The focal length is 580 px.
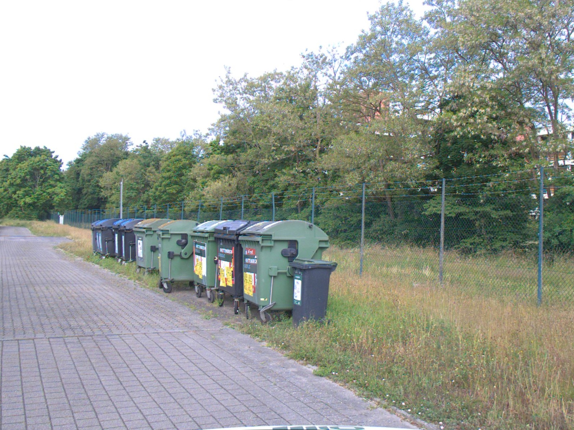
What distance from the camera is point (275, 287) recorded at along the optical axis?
26.2 ft

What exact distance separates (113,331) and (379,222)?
3059 centimetres

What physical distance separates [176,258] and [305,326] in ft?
16.5

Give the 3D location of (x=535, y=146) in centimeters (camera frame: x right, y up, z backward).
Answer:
(1170, 308, -2722)

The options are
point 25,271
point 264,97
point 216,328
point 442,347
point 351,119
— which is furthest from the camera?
point 264,97

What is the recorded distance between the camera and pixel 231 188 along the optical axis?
51998 millimetres

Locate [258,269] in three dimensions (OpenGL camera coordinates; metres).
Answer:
(-0.41, -0.73, -8.23)

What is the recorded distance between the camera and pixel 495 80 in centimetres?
2551

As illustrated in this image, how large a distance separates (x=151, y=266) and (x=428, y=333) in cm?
925

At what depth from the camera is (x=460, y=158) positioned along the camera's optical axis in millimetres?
29940

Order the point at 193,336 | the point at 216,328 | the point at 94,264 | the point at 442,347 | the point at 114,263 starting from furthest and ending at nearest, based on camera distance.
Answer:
1. the point at 94,264
2. the point at 114,263
3. the point at 216,328
4. the point at 193,336
5. the point at 442,347

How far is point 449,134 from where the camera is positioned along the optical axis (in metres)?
26.5

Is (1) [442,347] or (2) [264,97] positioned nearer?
(1) [442,347]

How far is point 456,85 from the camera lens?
978 inches

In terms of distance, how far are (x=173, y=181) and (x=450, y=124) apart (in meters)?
50.1

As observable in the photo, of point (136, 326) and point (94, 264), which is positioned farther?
point (94, 264)

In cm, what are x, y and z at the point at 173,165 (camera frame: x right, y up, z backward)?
(-1418, 586, -7229)

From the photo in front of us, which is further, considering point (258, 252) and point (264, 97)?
point (264, 97)

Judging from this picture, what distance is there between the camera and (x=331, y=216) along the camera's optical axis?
40453 millimetres

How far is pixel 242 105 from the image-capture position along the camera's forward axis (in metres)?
52.9

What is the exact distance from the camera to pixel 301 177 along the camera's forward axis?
47.5 m

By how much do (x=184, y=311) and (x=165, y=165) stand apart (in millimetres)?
66356

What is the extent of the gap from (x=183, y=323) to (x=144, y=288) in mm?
4610
